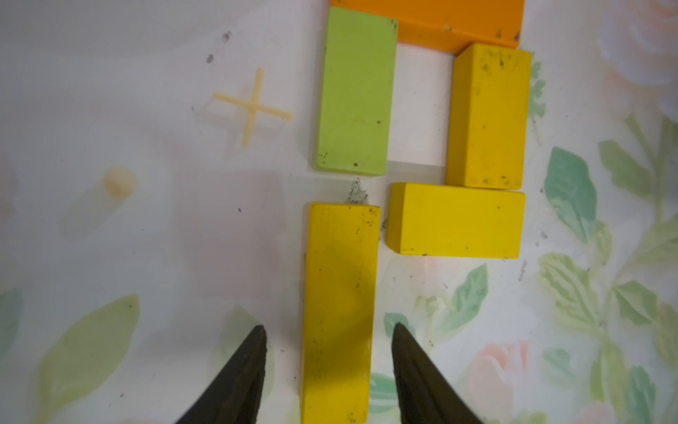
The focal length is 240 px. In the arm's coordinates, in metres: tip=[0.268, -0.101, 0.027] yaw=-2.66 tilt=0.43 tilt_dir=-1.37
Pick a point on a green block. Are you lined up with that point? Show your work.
Green block: at (361, 40)
Spot straight below the gripper: (329, 326)
Offset right in the image ~ 0.013 m
Offset up in the image ~ 0.114 m
Image right, in the arm's axes = (cos(yaw), sin(yaw)) = (cos(-2.66), sin(-2.66)) = (-0.886, -0.463)
Image up, in the arm's axes = (-sin(yaw), cos(yaw)) = (0.463, -0.886)
Move = offset right * image right + offset up * image up = 0.013 * (-0.886, -0.463) + 0.114 * (0.463, -0.886) = (0.041, -0.107) m
Goal = tip + move = (0.268, -0.101) + (0.041, -0.107) = (0.309, -0.208) m
Length of the move = sqrt(0.041**2 + (-0.107)**2) = 0.115 m
Lined up (within 0.02 m)? 0.115 >= 0.02, so no
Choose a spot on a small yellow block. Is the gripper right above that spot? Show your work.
Small yellow block: at (443, 219)
Spot straight below the gripper: (329, 326)
Offset right in the image ~ 0.051 m
Offset up in the image ~ 0.043 m
Image right, in the arm's axes = (cos(yaw), sin(yaw)) = (cos(-2.66), sin(-2.66)) = (-0.886, -0.463)
Image up, in the arm's axes = (-sin(yaw), cos(yaw)) = (0.463, -0.886)
Move = offset right * image right + offset up * image up = 0.051 * (-0.886, -0.463) + 0.043 * (0.463, -0.886) = (-0.025, -0.062) m
Goal = tip + move = (0.268, -0.101) + (-0.025, -0.062) = (0.243, -0.163) m
Length of the move = sqrt((-0.025)**2 + (-0.062)**2) = 0.067 m
Lined up (within 0.02 m)? 0.067 >= 0.02, so no
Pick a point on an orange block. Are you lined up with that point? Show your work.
Orange block: at (443, 25)
Spot straight below the gripper: (329, 326)
Offset right in the image ~ 0.050 m
Offset up in the image ~ 0.123 m
Image right, in the arm's axes = (cos(yaw), sin(yaw)) = (cos(-2.66), sin(-2.66)) = (-0.886, -0.463)
Image up, in the arm's axes = (-sin(yaw), cos(yaw)) = (0.463, -0.886)
Move = offset right * image right + offset up * image up = 0.050 * (-0.886, -0.463) + 0.123 * (0.463, -0.886) = (0.013, -0.132) m
Goal = tip + move = (0.268, -0.101) + (0.013, -0.132) = (0.281, -0.233) m
Length of the move = sqrt(0.013**2 + (-0.132)**2) = 0.133 m
Lined up (within 0.02 m)? 0.133 >= 0.02, so no
